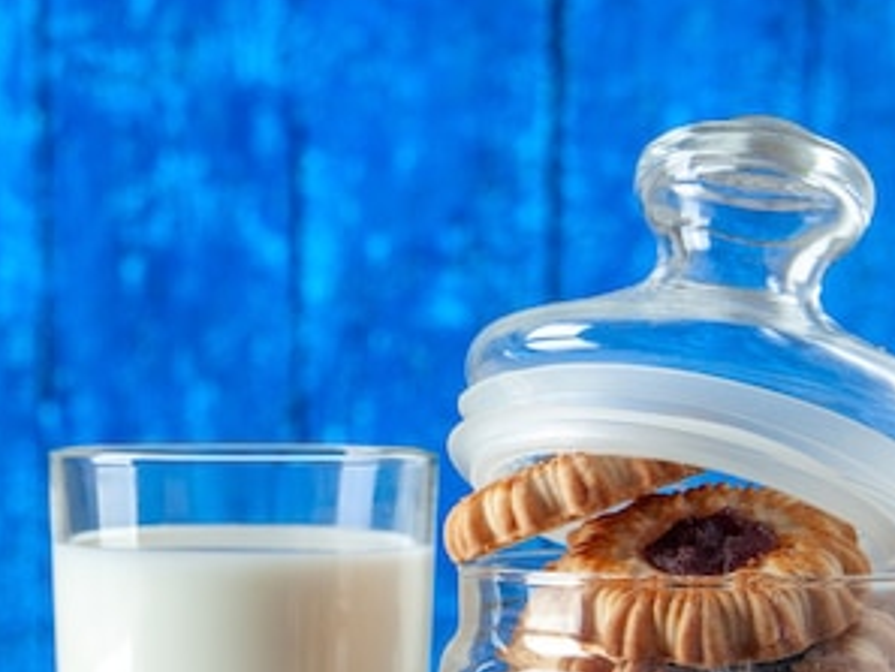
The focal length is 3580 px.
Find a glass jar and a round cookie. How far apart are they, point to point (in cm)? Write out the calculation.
Glass jar: pixel (715, 619), depth ≈ 60.5 cm
Round cookie: pixel (706, 577), depth ≈ 62.1 cm
Offset in the image plane ≈ 0.7 cm
Depth offset = 62.1 − 60.5 = 1.6 cm
Total distance = √(offset in the image plane² + depth offset²) = √(0.7² + 1.6²) = 1.7 cm
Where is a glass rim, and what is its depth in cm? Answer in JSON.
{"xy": [712, 583], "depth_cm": 60.9}
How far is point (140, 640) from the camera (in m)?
0.675
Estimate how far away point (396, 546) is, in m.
0.686
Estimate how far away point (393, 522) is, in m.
0.687
